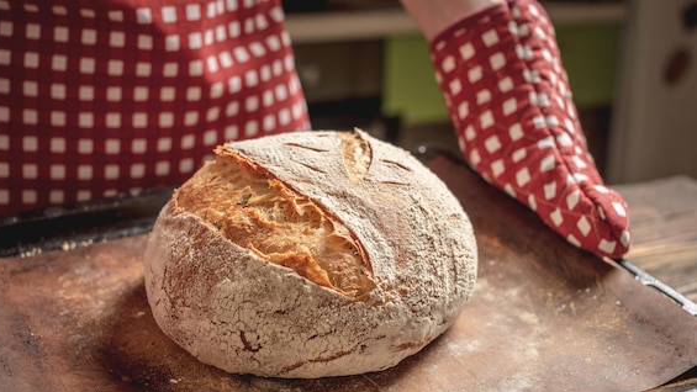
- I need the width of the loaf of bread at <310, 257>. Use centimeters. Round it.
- roughly 22 centimeters
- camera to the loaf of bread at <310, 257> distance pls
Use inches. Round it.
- That's 32 inches.
